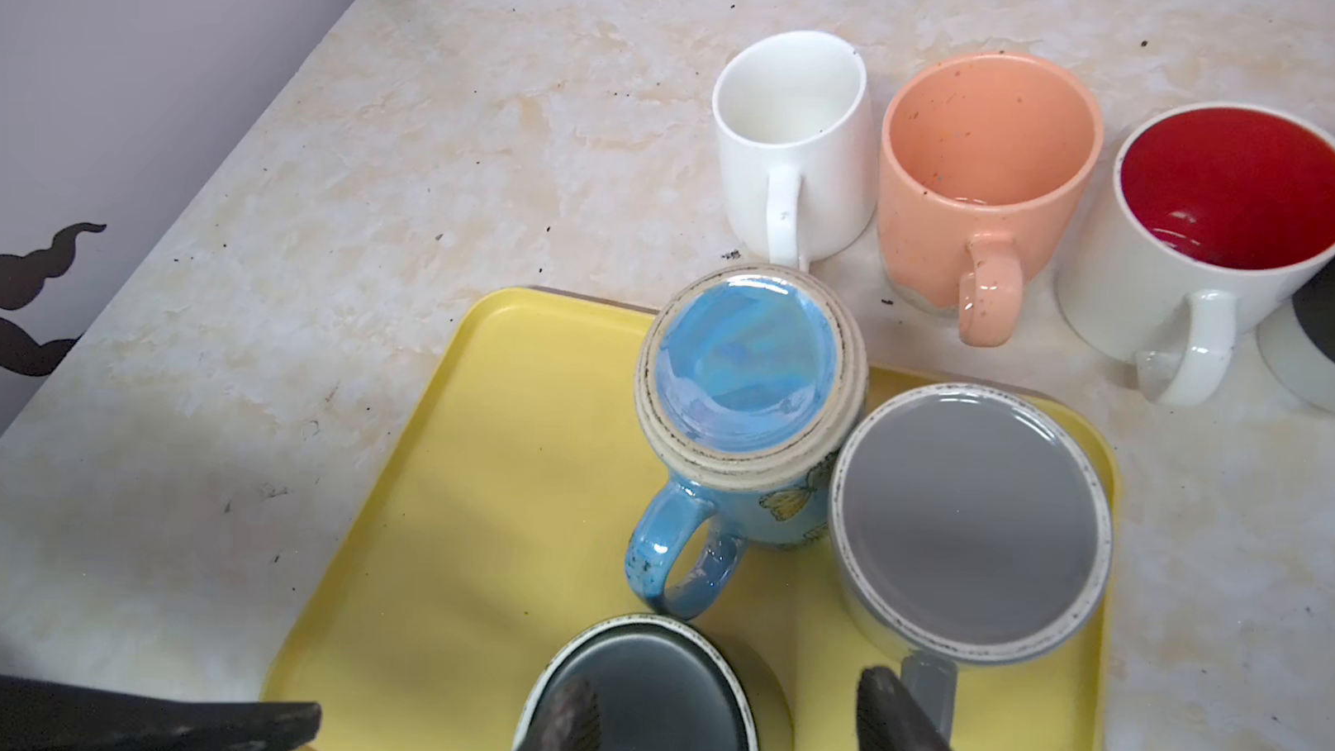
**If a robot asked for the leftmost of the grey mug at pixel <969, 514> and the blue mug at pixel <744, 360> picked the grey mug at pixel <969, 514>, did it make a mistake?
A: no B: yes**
B

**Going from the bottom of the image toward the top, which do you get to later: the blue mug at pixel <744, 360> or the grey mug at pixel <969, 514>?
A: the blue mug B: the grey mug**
A

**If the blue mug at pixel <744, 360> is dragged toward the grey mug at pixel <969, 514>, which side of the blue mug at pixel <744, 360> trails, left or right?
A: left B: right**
A

